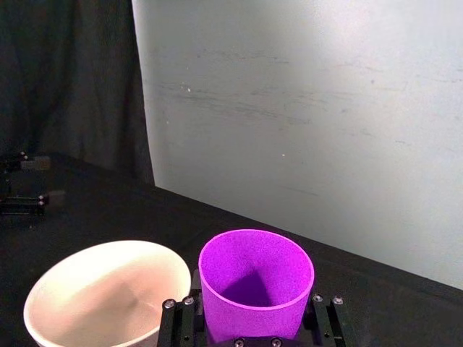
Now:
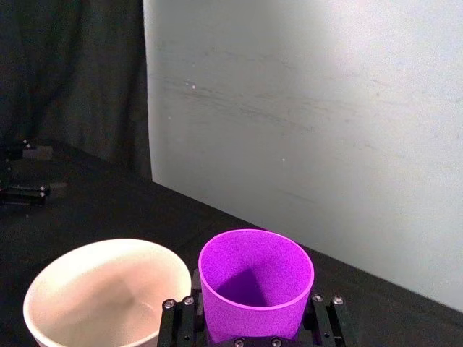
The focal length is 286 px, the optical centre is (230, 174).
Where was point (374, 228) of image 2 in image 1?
[380, 216]
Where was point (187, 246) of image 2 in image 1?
[187, 246]
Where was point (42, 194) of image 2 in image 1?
[41, 202]
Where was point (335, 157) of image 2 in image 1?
[334, 148]
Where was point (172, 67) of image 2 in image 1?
[166, 72]
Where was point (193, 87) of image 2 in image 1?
[188, 89]
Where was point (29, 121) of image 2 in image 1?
[29, 135]
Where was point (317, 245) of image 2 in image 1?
[321, 237]
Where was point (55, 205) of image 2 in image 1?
[57, 214]
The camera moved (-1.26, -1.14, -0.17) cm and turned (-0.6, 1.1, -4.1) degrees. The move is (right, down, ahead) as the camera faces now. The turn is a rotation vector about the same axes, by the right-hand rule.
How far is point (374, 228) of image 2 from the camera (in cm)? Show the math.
Match in image 1: (380, 216)
Lens distortion: small
Without the rotation = (380, 216) rotated by (0.6, -1.1, 4.1) degrees = (370, 223)
Parallax in y = 223 − 228 = -5 px, too small to triangulate
Depth by eye ≈ 70.3 cm
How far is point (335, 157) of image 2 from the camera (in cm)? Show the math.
Match in image 1: (334, 148)
Lens distortion: small
Without the rotation = (334, 148) rotated by (0.6, -1.1, 4.1) degrees = (330, 152)
Parallax in x = 330 − 335 = -5 px, too small to triangulate
Depth by eye ≈ 70.4 cm
